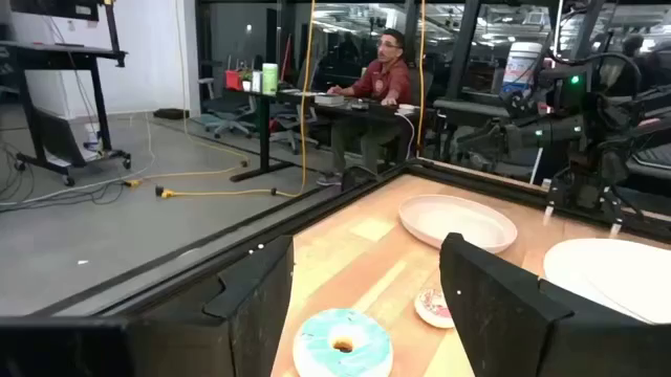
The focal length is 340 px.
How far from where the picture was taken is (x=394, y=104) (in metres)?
2.163

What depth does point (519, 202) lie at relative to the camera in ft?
2.322

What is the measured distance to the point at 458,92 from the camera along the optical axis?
1.140 meters

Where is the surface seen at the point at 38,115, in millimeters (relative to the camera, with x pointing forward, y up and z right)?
(2264, 520, -2025)

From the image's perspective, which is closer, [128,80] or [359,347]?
[359,347]

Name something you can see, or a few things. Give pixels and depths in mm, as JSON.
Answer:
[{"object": "light blue donut", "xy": [342, 342], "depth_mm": 295}, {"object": "person", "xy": [381, 89], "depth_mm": 2314}]

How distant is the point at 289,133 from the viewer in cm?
360.1

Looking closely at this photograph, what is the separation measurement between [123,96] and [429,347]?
424.2cm

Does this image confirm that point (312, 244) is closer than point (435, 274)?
No

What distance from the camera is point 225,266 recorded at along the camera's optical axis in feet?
1.316

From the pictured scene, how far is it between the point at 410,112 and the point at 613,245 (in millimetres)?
1611

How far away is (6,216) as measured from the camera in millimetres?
1931

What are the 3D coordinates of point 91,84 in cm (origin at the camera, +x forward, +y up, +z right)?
(252.3, 81.5, -185.4)

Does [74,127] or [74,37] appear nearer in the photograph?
[74,37]

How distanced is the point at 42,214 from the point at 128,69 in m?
2.173

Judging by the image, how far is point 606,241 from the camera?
0.541m

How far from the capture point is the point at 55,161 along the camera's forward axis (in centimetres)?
238.7

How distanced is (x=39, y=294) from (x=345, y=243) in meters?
1.591
